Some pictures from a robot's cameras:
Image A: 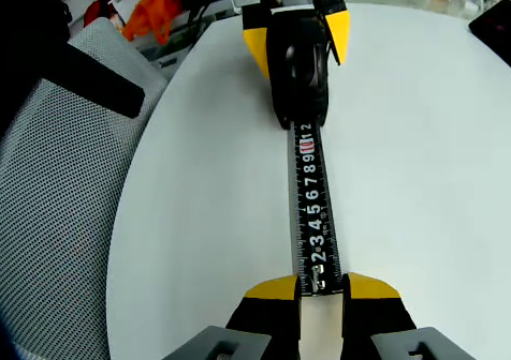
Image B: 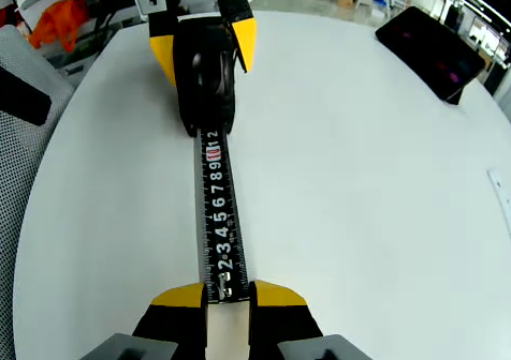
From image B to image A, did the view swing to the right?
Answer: no
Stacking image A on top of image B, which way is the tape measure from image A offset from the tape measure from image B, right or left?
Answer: right
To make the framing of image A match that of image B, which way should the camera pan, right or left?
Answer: right
